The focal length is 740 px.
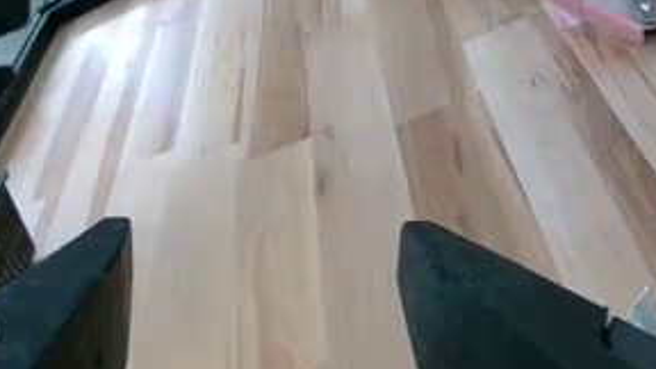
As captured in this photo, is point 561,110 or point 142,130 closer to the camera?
point 561,110

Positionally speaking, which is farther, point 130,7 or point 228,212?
point 130,7

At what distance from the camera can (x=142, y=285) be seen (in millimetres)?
363

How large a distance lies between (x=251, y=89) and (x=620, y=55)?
212mm

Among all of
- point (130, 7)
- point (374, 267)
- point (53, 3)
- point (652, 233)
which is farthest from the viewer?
point (53, 3)

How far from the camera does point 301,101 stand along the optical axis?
1.406 ft

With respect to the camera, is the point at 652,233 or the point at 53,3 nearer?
the point at 652,233

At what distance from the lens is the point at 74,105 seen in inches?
22.32

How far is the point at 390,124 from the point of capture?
1.238ft

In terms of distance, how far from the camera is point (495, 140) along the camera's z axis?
33.7 centimetres

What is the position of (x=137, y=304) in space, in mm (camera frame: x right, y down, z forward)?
(-93, 58, 354)

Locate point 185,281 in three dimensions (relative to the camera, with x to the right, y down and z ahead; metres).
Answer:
(-0.069, 0.047, 0.353)

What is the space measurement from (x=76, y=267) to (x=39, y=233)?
390mm

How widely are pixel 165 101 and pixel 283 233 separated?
19.9cm

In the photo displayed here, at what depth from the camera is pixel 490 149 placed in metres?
0.335

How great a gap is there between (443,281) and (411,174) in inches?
9.79

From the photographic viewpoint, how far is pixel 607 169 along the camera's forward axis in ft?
0.982

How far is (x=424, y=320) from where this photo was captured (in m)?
0.103

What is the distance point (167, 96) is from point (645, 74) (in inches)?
11.99

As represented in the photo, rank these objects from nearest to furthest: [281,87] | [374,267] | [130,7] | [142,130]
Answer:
[374,267] → [281,87] → [142,130] → [130,7]

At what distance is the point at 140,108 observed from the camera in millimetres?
512

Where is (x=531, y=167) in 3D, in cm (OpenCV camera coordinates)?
(8.1, -0.7, 31.6)

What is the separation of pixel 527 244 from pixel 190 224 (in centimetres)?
17.5
